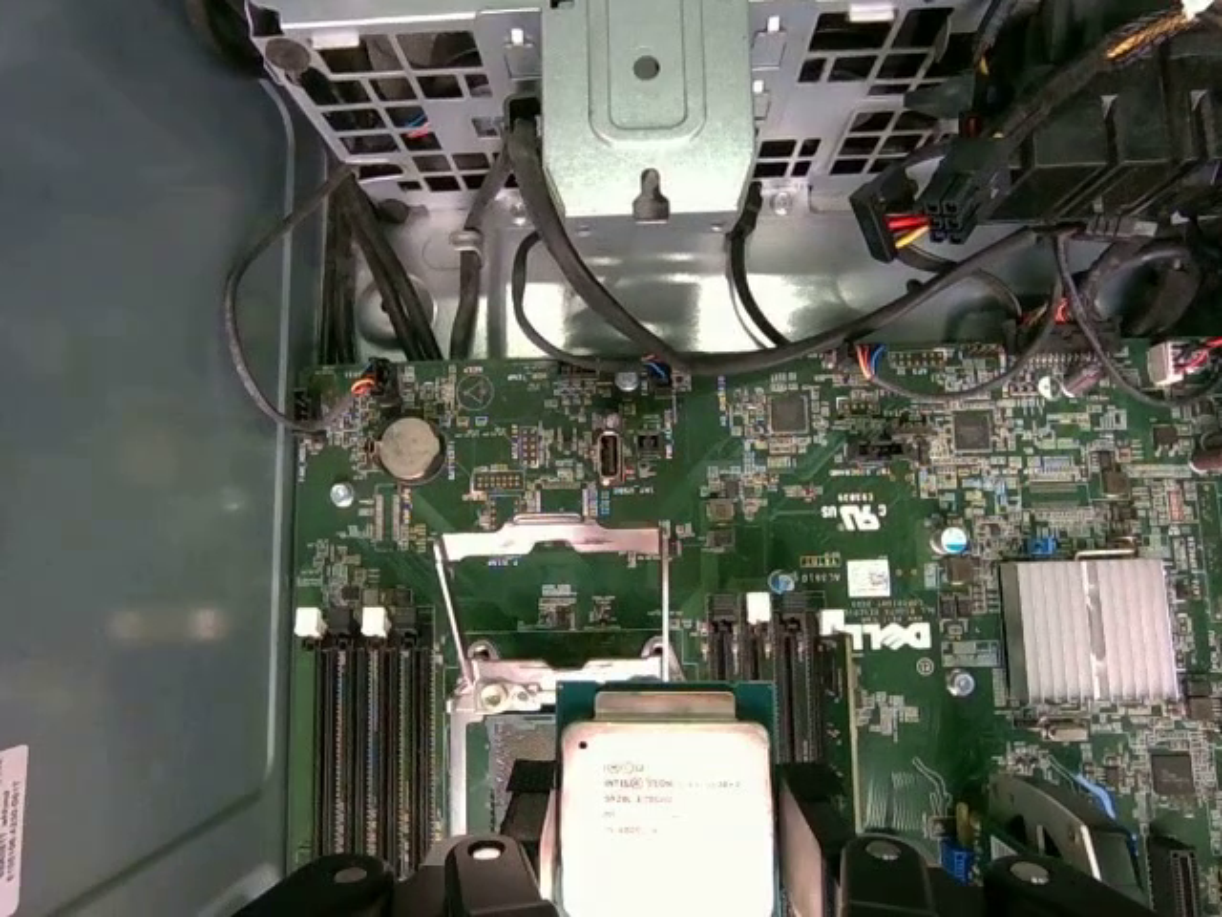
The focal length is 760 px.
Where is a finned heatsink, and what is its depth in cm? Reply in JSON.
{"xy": [1089, 631], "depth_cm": 22.1}
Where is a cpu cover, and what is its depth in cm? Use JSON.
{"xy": [556, 543], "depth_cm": 24.3}
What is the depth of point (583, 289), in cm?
19.2
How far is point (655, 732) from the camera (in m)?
0.148
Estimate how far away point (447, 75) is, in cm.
20.2
